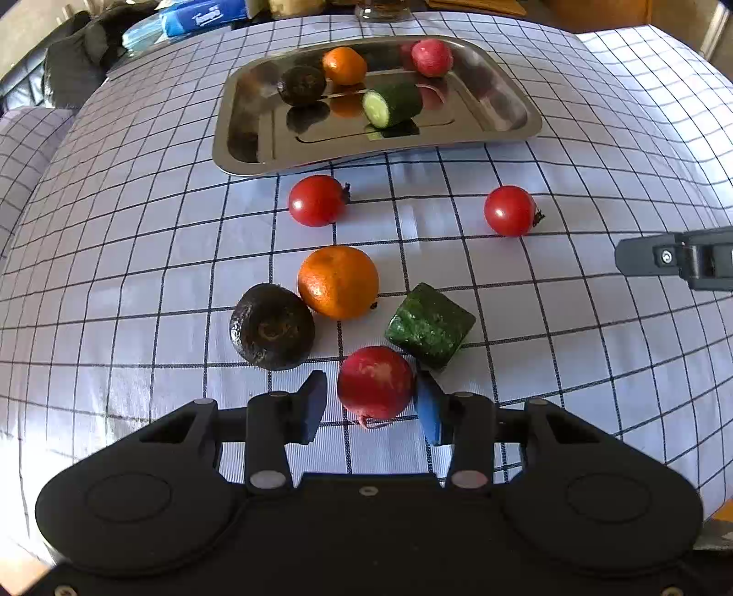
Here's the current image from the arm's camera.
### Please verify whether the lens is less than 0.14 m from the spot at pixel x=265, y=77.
no

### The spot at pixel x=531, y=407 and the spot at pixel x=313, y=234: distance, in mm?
172 mm

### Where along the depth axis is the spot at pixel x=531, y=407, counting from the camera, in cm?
8.7 cm

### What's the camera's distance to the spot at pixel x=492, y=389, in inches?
6.9 in

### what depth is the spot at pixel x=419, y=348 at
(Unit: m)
0.162 m

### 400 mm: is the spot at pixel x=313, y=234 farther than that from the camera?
no

